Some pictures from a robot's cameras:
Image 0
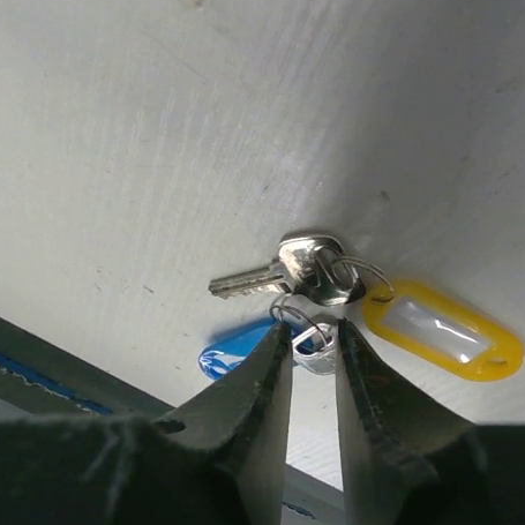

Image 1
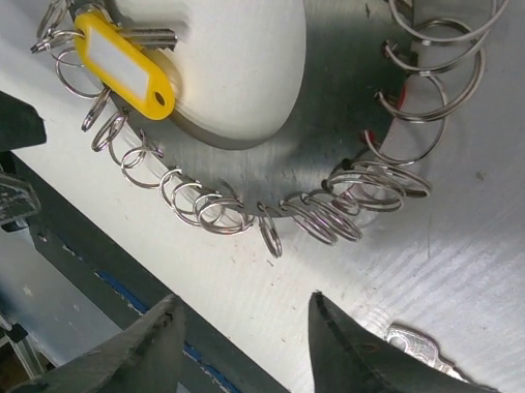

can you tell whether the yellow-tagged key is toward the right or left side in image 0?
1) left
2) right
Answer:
2)
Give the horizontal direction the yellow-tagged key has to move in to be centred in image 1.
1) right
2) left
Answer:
1)
